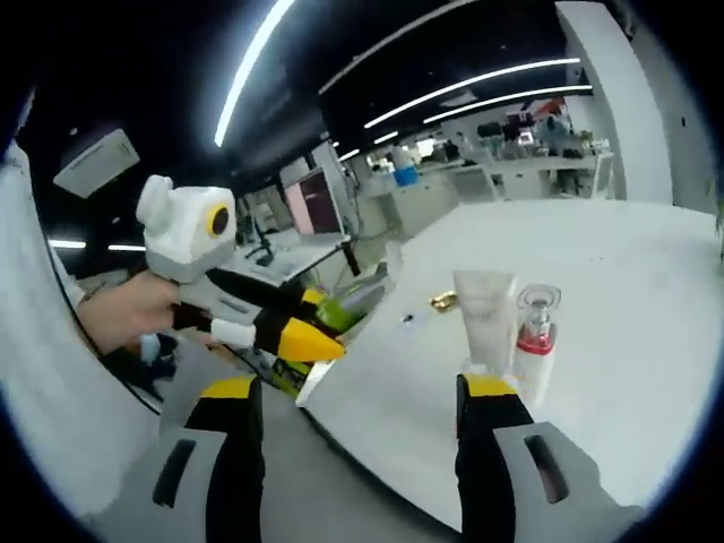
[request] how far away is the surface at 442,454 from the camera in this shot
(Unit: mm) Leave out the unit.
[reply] 207
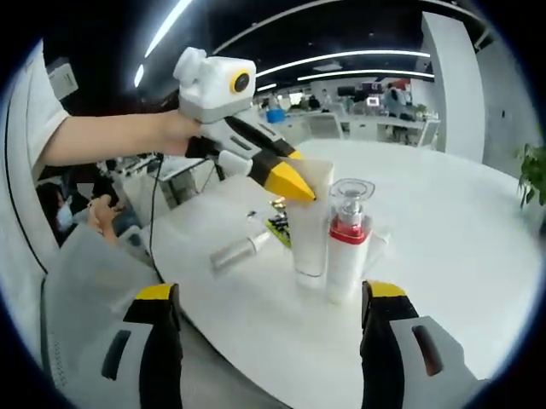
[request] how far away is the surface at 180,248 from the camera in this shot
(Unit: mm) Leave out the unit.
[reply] 394
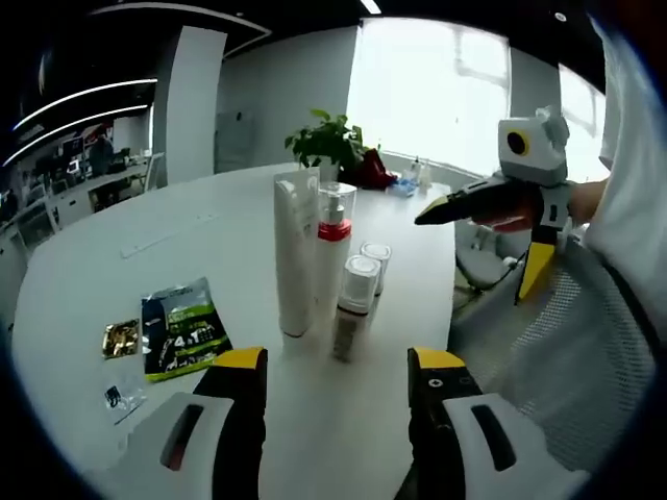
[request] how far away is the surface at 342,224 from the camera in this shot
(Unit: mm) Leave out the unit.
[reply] 215
